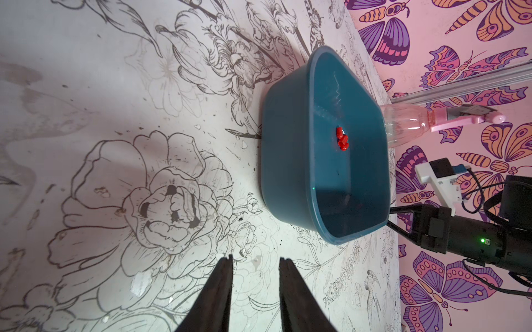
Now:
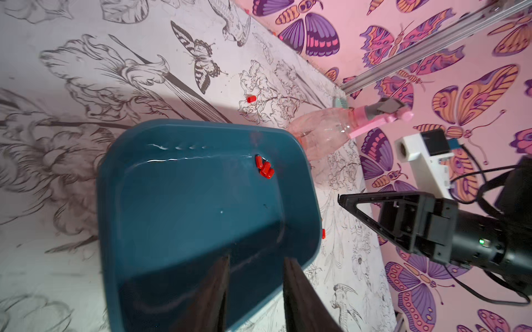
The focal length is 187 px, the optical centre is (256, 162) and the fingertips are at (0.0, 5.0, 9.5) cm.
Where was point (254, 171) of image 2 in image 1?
[334, 139]
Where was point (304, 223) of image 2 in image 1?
[372, 197]
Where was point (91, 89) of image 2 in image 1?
[257, 17]
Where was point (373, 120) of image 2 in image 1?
[455, 120]
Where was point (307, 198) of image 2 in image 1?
[377, 176]
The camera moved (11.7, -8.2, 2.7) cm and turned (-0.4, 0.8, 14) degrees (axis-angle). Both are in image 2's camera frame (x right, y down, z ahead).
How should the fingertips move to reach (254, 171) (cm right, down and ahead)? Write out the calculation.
Match in image 1: (334, 139)
Lens distortion: small
Without the rotation = (334, 139) rotated by (0.4, -0.8, -14) degrees = (323, 120)
Parallax in x = 323 - 254 = 69 px
Pixels from centre = 323 - 256 = 67 px
Depth = (focal length · move right - pixels from centre · move ahead) / parallax = (187 · 11.7 - 67 · 2.7) / 69 = (2187.9 - 180.9) / 69 = 2007 / 69 = 29.1 cm
Right of the camera ≈ -0.3 cm
Down from the camera ≈ 1.2 cm
Offset = (right, down, depth) - fingertips = (-0.3, 1.2, 29.1) - (0.0, 5.0, 9.5) = (-0.3, -3.8, 19.6) cm
Between the fingers? no
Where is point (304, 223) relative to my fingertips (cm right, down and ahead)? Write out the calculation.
Match in image 1: (372, 197)
Lens distortion: small
Without the rotation = (372, 197) rotated by (0.4, -0.8, -14) degrees = (373, 167)
Parallax in x = 373 - 304 = 69 px
Pixels from centre = 373 - 256 = 117 px
Depth = (focal length · move right - pixels from centre · move ahead) / parallax = (187 · 11.7 - 117 · 2.7) / 69 = (2187.9 - 315.9) / 69 = 1872 / 69 = 27.1 cm
Right of the camera ≈ 7.0 cm
Down from the camera ≈ 8.3 cm
Offset = (right, down, depth) - fingertips = (7.0, 8.3, 27.1) - (0.0, 5.0, 9.5) = (7.0, 3.3, 17.6) cm
Between the fingers? no
